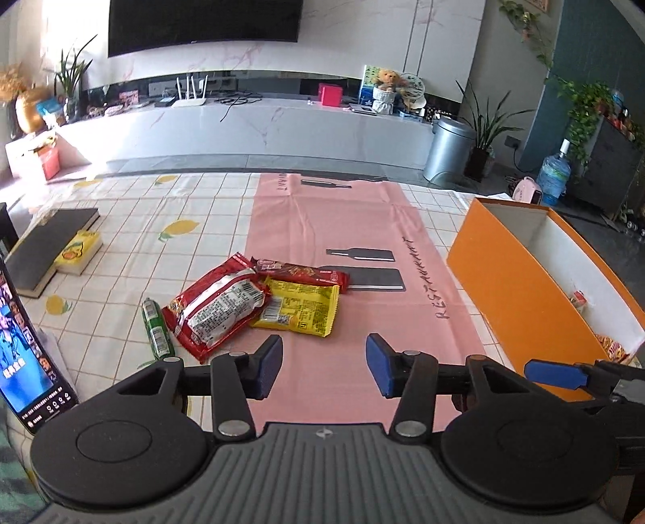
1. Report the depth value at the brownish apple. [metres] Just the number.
Not visible
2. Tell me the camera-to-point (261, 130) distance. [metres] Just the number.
1.556
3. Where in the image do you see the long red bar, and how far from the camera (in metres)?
(302, 273), 0.356 m
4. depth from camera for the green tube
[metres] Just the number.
0.260
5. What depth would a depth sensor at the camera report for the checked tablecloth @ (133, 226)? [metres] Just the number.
0.405
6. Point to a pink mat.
(363, 258)
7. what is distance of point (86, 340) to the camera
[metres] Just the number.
0.250
